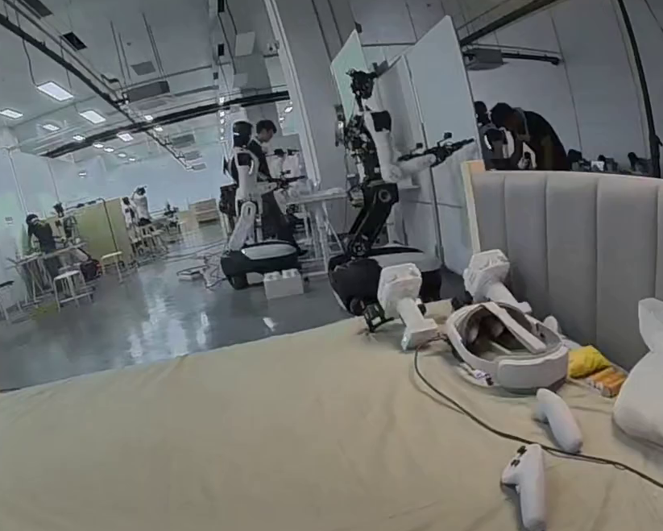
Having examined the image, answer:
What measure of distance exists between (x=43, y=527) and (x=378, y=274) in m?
2.456

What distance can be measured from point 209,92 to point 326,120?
9.510 feet

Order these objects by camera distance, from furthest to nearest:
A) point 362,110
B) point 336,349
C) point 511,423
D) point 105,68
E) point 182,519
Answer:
point 105,68 > point 362,110 > point 336,349 > point 511,423 > point 182,519

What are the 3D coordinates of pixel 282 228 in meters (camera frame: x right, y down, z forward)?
(-0.480, -0.375, 4.686)

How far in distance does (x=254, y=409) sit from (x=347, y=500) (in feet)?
1.062

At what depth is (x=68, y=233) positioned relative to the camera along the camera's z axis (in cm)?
621.4

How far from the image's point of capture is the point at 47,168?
21.990 feet

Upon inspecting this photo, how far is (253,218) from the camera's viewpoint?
4.202m

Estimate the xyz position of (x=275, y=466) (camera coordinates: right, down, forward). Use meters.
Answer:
(-0.071, 0.285, 0.610)

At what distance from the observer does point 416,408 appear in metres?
0.749

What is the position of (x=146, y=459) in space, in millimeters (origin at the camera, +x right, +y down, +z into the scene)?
(-292, 309, 644)

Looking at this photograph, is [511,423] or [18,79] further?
[18,79]

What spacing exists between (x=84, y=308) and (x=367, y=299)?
3649 millimetres

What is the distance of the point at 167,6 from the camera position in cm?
734.3

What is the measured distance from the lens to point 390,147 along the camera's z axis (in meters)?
2.746

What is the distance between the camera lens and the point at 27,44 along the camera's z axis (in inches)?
229.09

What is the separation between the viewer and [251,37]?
7.110m

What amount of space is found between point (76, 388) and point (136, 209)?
6.424 metres

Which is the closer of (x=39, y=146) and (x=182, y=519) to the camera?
(x=182, y=519)

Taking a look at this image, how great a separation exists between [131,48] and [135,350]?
22.078ft

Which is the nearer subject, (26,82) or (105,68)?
(26,82)

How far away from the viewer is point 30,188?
652.2cm

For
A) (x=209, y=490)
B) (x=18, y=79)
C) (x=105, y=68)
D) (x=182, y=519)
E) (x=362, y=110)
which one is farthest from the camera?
(x=105, y=68)
